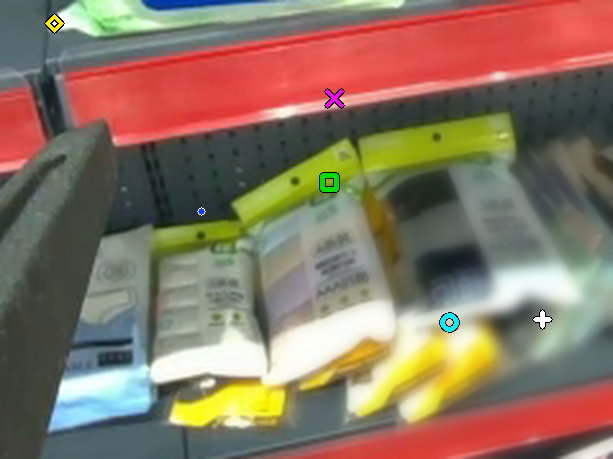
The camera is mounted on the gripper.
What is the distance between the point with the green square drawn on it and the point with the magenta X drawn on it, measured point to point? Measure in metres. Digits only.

0.398

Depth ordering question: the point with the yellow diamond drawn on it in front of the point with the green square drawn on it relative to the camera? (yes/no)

yes

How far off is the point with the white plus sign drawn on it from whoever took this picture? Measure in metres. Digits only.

0.836

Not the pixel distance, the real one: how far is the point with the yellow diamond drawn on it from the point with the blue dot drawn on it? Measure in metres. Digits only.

0.451

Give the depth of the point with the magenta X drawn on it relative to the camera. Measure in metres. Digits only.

0.448

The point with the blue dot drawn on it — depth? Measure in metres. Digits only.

0.882

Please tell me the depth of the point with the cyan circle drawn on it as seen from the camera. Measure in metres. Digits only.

0.804

